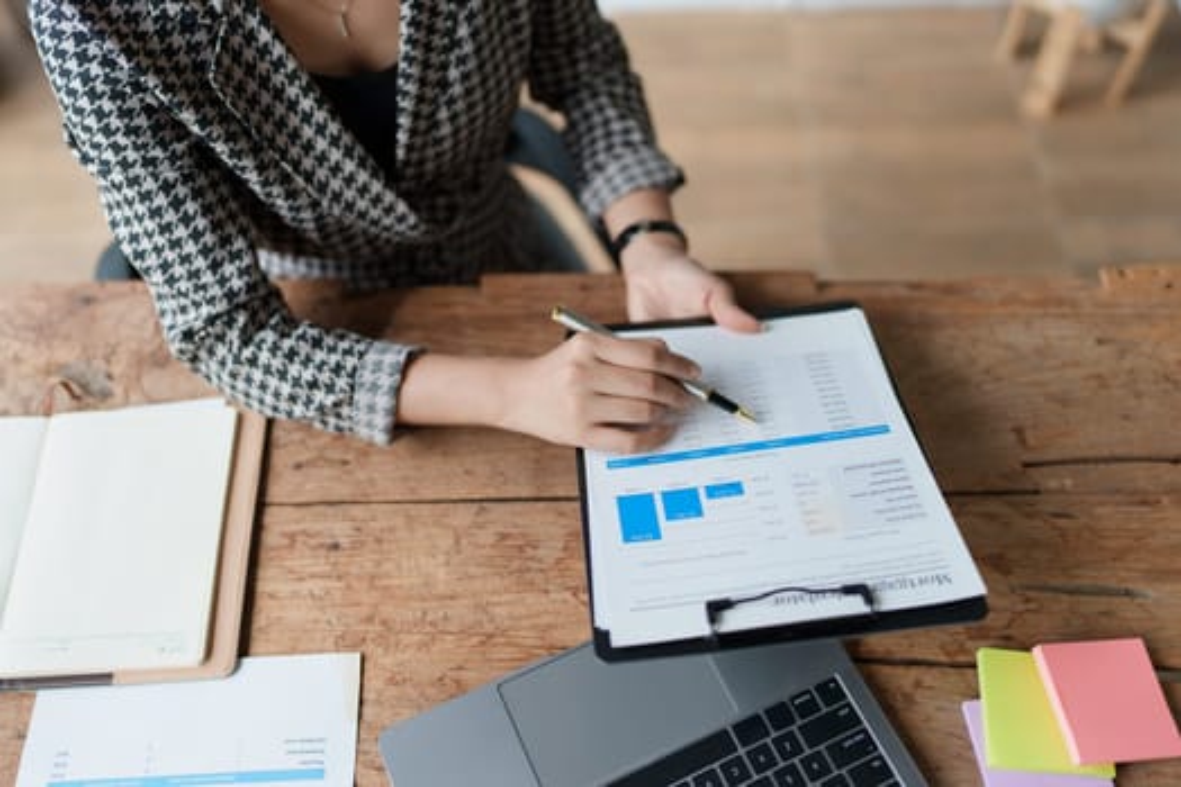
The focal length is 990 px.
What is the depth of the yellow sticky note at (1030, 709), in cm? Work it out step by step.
Edges: (986, 763), (1113, 764)
Physical size ≈ 9.7 cm
Size in the image = sqrt((1113 - 986)^2 + (764 - 763)^2) = 127 px
Depth = focal length * physical size / size in the image = 990 * 9.7 / 127 = 75.6 cm
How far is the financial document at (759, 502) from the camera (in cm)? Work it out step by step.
Edges: (587, 580), (984, 580)
Physical size ≈ 31.6 cm
Size in the image = 984 - 587 = 397 px
Depth = focal length * physical size / size in the image = 990 * 31.6 / 397 = 78.8 cm
